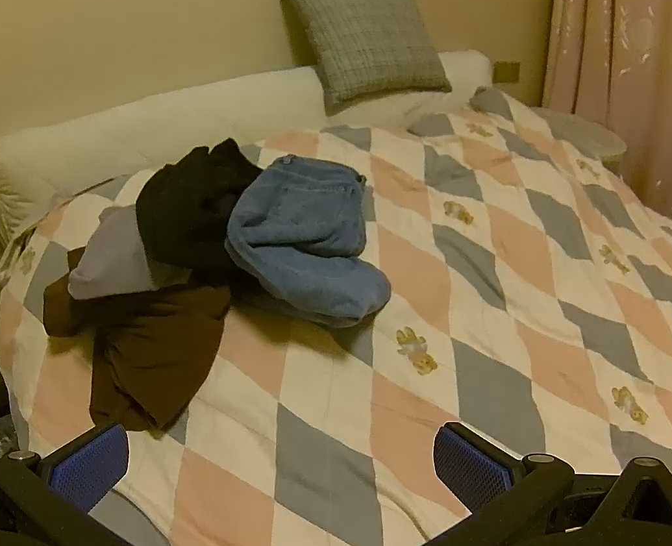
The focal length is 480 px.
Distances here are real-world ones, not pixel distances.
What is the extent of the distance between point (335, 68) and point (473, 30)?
2.429 ft

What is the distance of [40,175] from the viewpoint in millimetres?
873

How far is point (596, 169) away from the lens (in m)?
1.124

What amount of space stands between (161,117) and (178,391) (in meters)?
0.691

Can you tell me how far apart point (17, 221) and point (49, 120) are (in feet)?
0.888

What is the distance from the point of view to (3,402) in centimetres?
115.3

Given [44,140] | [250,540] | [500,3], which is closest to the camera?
[250,540]

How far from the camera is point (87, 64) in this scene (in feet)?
3.181

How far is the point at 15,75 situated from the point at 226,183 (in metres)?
0.670

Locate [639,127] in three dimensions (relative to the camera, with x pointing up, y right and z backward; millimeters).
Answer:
(573, 1169, -1533)

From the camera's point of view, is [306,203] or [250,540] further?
[306,203]

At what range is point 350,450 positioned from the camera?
1.838 feet

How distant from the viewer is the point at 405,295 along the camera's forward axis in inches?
28.78

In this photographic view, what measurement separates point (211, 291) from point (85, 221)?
345mm

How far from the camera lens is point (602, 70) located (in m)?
1.577

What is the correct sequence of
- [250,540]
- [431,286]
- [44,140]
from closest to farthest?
[250,540] < [431,286] < [44,140]

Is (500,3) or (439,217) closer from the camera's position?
(439,217)

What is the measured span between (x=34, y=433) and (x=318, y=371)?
0.402 m

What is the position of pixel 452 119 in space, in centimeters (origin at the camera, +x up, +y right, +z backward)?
(39.8, 30.8, -119.5)

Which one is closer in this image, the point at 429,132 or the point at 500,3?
the point at 429,132

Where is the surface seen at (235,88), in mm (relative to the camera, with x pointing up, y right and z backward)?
(455, -234, -1111)

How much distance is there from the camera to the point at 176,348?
0.587 metres

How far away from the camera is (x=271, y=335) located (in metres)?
0.650
